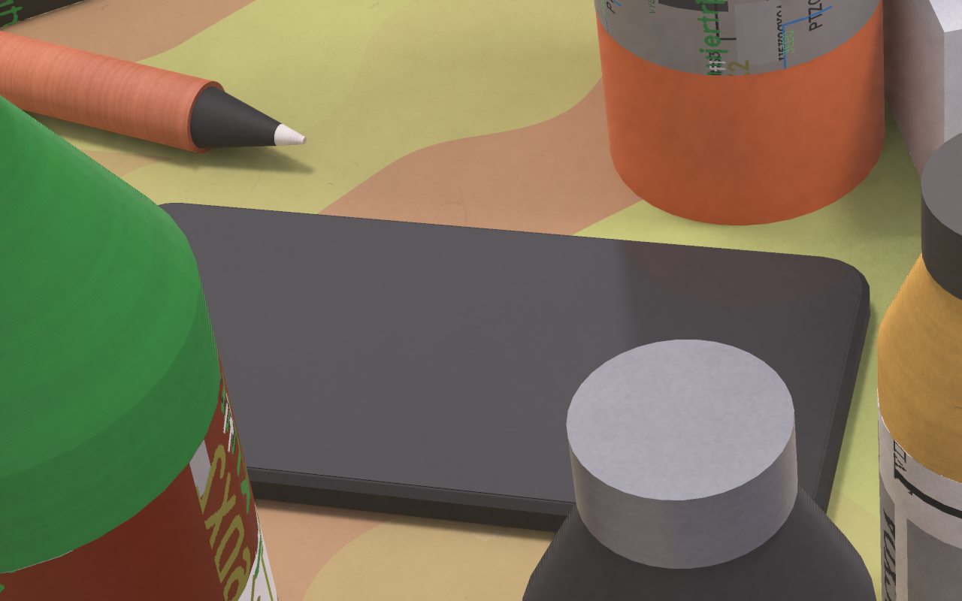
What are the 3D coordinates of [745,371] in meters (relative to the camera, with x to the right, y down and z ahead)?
(0.035, 0.009, 0.369)

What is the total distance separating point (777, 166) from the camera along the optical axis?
22.56 inches

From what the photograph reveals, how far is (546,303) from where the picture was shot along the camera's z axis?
0.560 meters

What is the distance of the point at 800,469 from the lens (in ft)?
1.699

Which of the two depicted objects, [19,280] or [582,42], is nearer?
[19,280]

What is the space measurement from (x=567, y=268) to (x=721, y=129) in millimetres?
42

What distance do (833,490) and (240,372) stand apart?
0.396ft

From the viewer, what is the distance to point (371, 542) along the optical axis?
1.731 ft

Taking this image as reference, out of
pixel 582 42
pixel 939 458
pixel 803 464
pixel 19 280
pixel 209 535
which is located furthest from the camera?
pixel 582 42

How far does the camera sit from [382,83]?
63.4 cm

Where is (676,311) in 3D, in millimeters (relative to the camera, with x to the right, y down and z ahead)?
(39, 2, 554)

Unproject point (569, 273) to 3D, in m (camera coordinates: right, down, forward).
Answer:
(0.018, -0.005, 0.566)

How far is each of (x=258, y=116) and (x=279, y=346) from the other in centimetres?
7.2

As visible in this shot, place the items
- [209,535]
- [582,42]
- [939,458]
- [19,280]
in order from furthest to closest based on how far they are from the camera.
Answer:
[582,42], [939,458], [209,535], [19,280]

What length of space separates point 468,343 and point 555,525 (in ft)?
0.164

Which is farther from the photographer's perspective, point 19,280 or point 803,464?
point 803,464

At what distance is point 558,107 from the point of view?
620 millimetres

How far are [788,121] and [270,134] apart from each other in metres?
0.117

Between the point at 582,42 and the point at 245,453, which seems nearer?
the point at 245,453

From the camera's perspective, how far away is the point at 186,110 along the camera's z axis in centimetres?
61.1

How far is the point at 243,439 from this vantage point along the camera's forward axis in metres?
0.541

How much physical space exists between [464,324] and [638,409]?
0.193 metres

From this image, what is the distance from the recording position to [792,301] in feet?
1.812
